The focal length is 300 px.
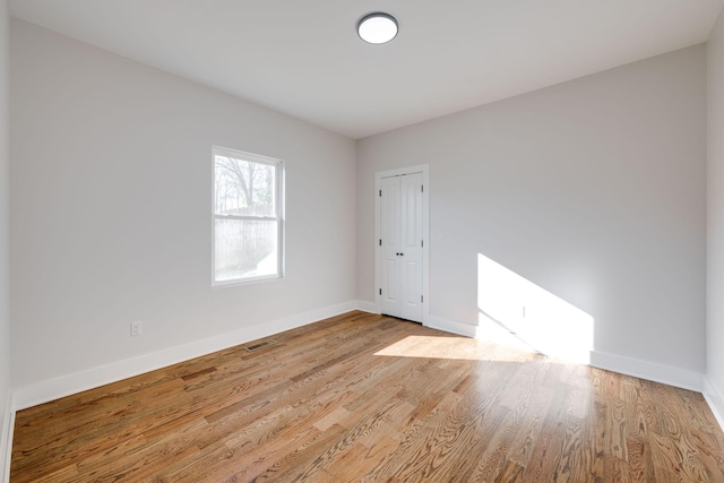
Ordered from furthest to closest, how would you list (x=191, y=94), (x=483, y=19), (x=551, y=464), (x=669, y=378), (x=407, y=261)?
(x=407, y=261) > (x=191, y=94) > (x=669, y=378) > (x=483, y=19) > (x=551, y=464)

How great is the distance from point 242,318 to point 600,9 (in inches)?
163

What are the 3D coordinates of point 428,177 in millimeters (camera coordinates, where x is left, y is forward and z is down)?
(-894, 4059, -871)

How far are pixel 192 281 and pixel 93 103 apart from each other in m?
1.72

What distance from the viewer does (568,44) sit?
7.92 ft

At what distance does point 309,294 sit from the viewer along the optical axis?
13.9ft

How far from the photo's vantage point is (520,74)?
2857 mm

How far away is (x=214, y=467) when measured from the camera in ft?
5.35

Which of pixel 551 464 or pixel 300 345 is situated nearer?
pixel 551 464

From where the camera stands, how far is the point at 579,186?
2943 millimetres

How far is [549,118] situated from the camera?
3.12m

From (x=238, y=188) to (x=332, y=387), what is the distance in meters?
2.41

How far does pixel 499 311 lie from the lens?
3475 mm

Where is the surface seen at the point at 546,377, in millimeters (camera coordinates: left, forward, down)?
(-1634, 2654, 1200)

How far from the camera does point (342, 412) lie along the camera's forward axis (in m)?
2.12

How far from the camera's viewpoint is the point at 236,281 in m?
3.45

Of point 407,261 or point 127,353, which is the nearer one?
point 127,353

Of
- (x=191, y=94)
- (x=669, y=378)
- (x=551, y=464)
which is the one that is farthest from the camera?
(x=191, y=94)

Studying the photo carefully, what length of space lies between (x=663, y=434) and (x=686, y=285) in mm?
1283

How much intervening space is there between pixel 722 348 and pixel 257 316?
4036mm

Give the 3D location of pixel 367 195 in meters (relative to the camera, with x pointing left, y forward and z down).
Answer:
(-0.08, 4.79, -0.74)

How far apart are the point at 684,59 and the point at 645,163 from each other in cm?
85

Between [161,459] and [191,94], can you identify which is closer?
[161,459]
